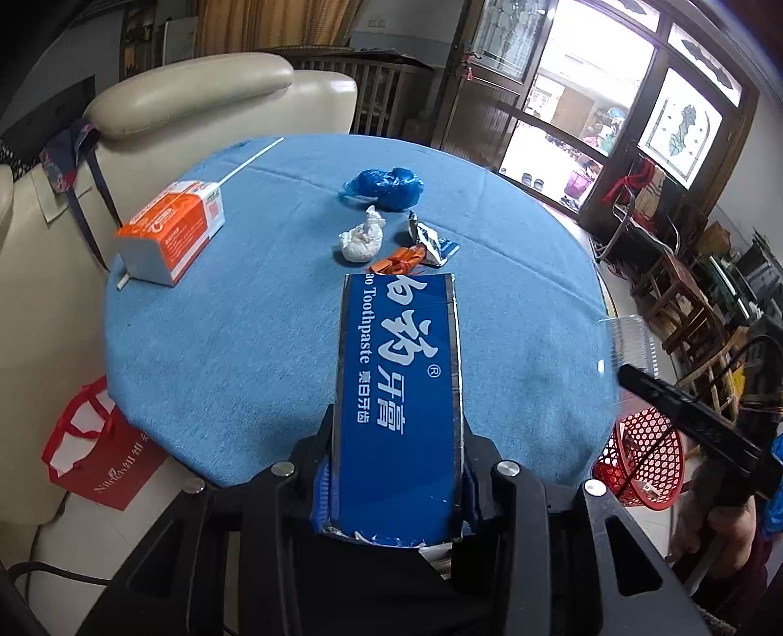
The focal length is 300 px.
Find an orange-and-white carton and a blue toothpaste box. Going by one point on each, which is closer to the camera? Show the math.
Orange-and-white carton: pixel (167, 235), depth ≈ 23.6 cm
Blue toothpaste box: pixel (395, 478), depth ≈ 7.8 cm
Depths: 7.8 < 23.6
Answer: blue toothpaste box
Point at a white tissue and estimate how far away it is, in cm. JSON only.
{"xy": [360, 243], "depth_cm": 33.1}
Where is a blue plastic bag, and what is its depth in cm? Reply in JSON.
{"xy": [395, 191], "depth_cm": 41.1}
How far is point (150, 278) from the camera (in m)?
0.266
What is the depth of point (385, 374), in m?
0.089
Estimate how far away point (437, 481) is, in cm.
7.8
